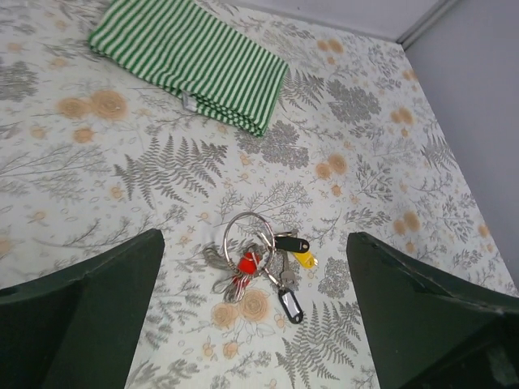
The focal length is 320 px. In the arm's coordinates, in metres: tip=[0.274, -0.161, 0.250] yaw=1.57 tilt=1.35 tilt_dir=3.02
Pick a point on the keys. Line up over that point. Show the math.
Keys: at (285, 274)
Spot straight below the gripper: (158, 299)
Gap right in the picture ≈ 0.162 m
Gap up in the picture ≈ 0.042 m
Picture right, in the arm's axes = (cos(yaw), sin(yaw)) = (cos(1.57), sin(1.57)) = (0.001, 1.000)
Picture up, in the arm's axes = (-sin(yaw), cos(yaw)) = (-1.000, 0.001)
Move = gap right * picture right + gap up * picture up = 0.162 * (0.001, 1.000) + 0.042 * (-1.000, 0.001) = (-0.042, 0.162) m
Target = tip + move = (0.274, -0.161) + (-0.042, 0.162) = (0.232, 0.001) m
Length of the move = sqrt((-0.042)^2 + 0.162^2) = 0.167 m
Already lined up (within 0.02 m)? 0.167 >= 0.02, so no
